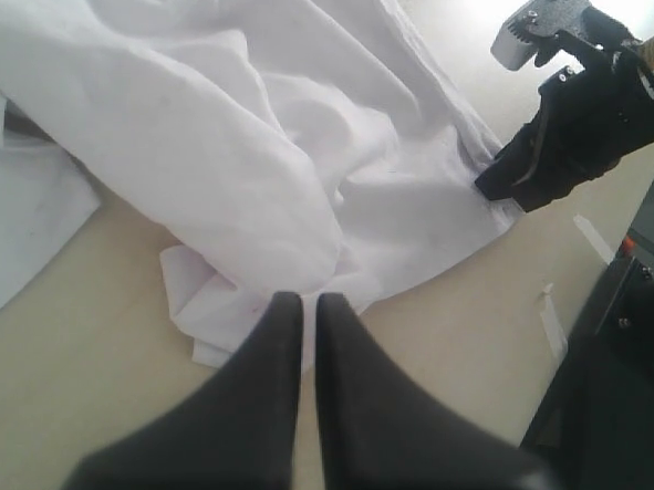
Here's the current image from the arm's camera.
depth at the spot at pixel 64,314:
26.7 cm
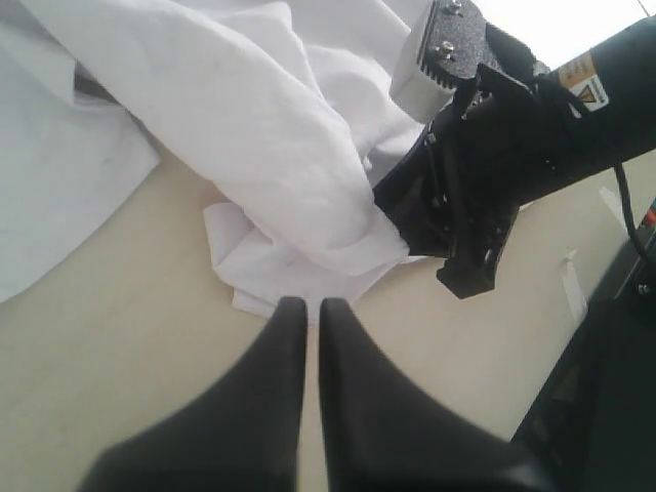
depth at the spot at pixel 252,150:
25.2 cm
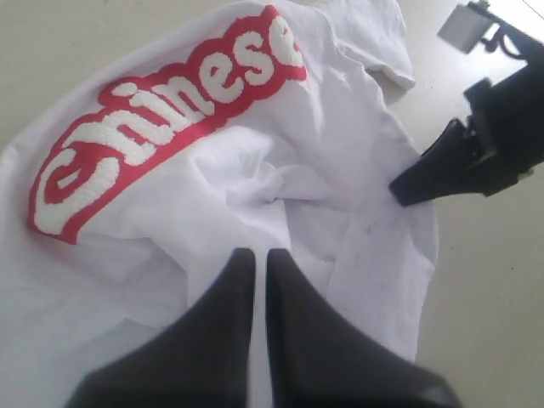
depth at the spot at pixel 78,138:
29.3 cm
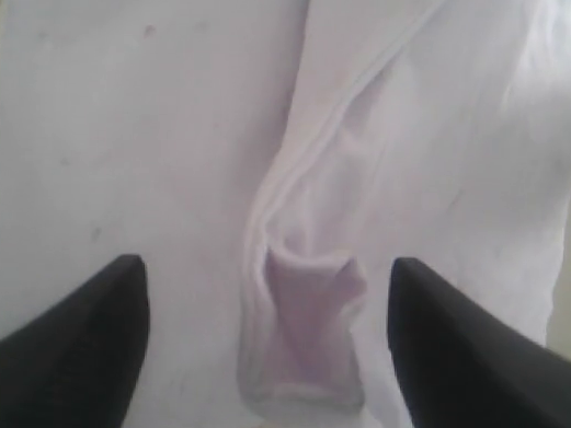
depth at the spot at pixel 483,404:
7.7 cm
